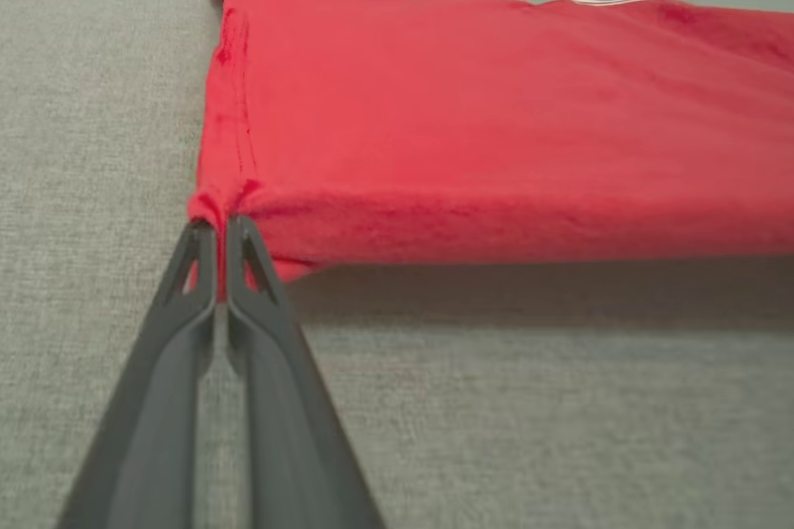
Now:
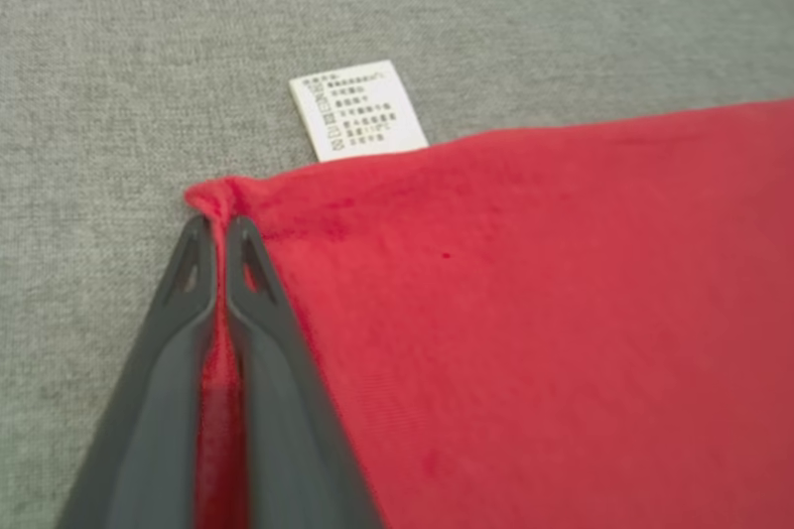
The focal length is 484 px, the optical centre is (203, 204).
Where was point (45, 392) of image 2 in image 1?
[183, 141]
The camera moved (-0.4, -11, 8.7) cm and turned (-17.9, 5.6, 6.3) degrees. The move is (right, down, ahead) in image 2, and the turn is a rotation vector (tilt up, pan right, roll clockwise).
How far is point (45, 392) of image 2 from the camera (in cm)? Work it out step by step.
In image 1: (183, 141)
Lens distortion: small
Corrected for the turn = (183, 141) rotated by (17.9, -5.6, -6.3) degrees = (114, -21)
Parallax in y = -21 - 392 = -413 px
Pixels from centre = -21 - 204 = -225 px
Depth = (focal length · move down - pixels from centre · move ahead) / parallax = (484 · (-11) - (-225) · 8.7) / (-413) = (-5324 - (-1957.5)) / (-413) = -3366.5 / (-413) = 8.2 cm
